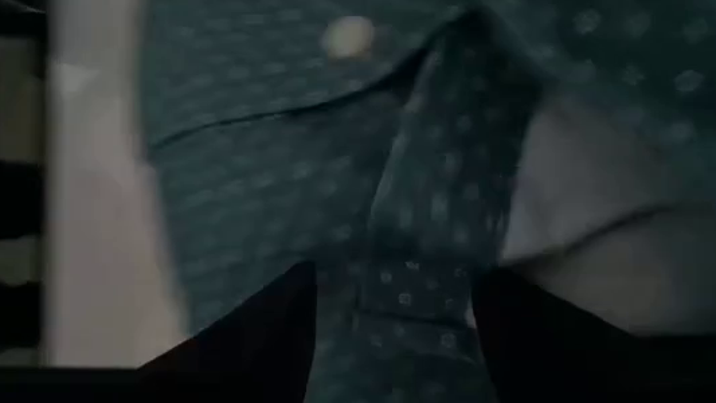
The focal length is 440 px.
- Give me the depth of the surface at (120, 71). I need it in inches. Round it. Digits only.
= 8
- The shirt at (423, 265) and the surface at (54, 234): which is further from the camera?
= surface at (54, 234)
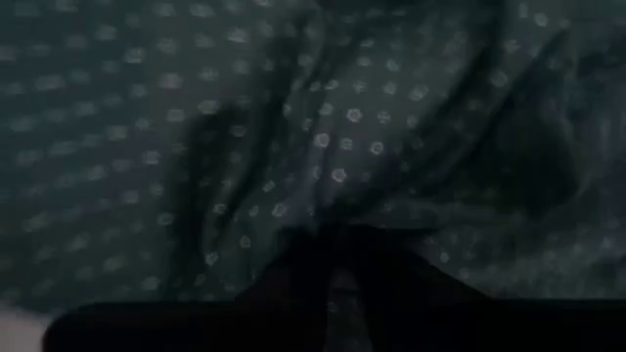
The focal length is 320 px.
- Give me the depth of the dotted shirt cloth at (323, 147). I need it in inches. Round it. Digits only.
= 4
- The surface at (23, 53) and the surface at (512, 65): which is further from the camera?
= surface at (512, 65)
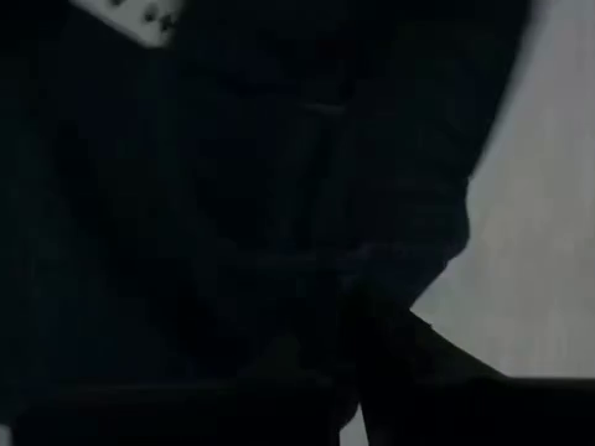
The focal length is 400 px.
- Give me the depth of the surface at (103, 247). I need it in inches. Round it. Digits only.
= 5
